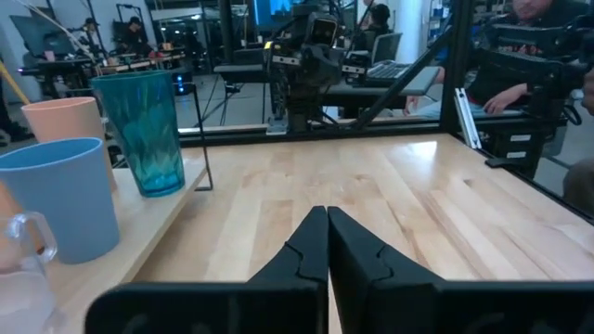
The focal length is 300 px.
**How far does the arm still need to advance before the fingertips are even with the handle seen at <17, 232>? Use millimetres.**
87 mm

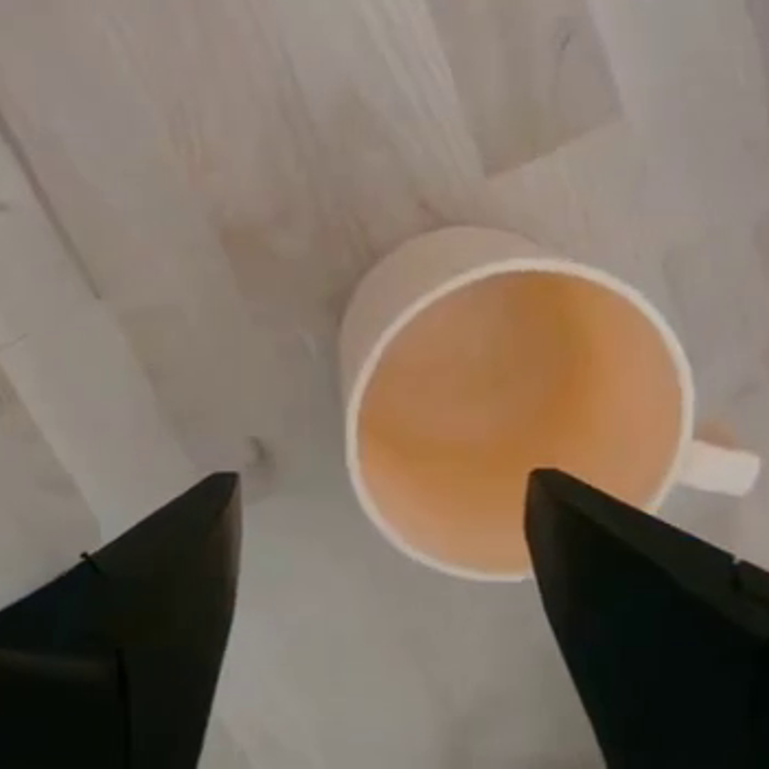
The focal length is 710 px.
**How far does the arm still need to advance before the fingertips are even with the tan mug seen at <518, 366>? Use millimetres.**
149 mm

